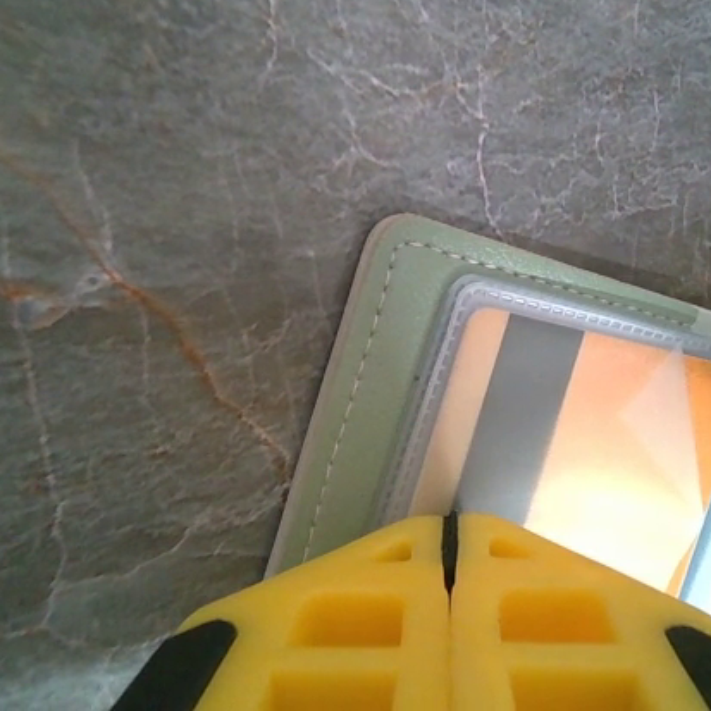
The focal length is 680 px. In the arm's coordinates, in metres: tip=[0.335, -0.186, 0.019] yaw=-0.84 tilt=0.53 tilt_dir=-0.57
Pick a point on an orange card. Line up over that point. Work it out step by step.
Orange card: at (586, 436)
Spot straight below the gripper: (417, 515)
Error right in the image: about 0.026 m
Error up in the image: about 0.009 m
Image right, in the arm's axes = (cos(yaw), sin(yaw)) = (cos(-0.84), sin(-0.84)) = (0.667, -0.745)
Image up, in the arm's axes = (-sin(yaw), cos(yaw)) = (0.745, 0.667)
Move = error right * image right + error up * image up = 0.026 * (0.667, -0.745) + 0.009 * (0.745, 0.667) = (0.024, -0.013) m
Target = tip + move = (0.335, -0.186) + (0.024, -0.013) = (0.359, -0.199) m
Distance to move = sqrt(0.024^2 + (-0.013)^2) = 0.027 m
Lined up to begin with (within 0.02 m)? 0.027 >= 0.02, so no
